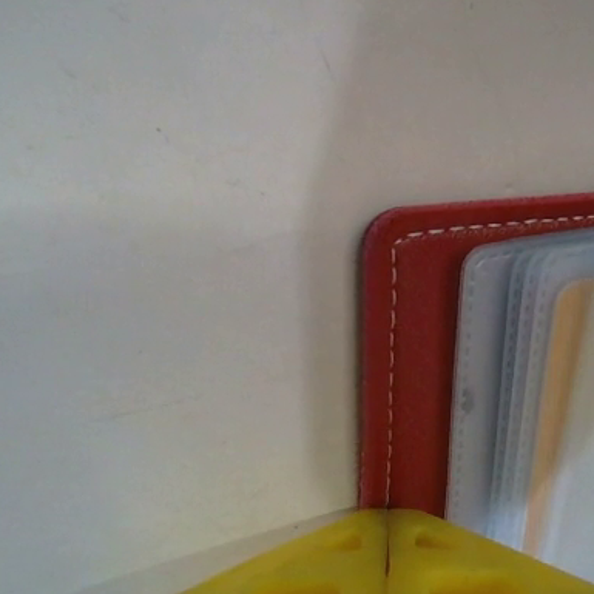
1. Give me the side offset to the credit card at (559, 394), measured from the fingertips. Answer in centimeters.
2.5 right
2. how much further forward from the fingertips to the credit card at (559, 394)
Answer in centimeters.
0.7
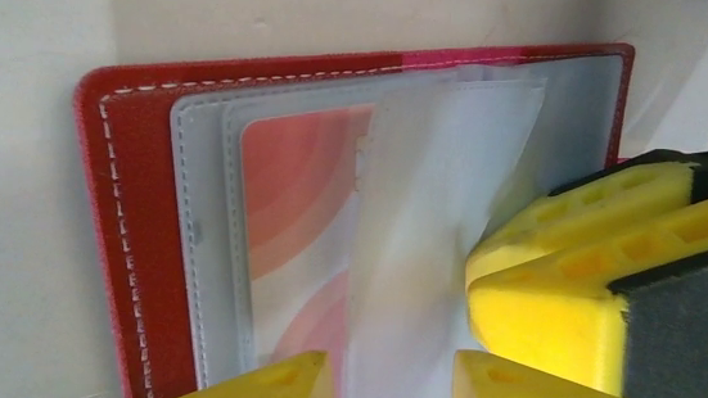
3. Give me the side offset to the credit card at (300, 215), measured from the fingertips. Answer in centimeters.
1.7 left
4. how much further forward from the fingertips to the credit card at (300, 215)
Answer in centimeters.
1.4
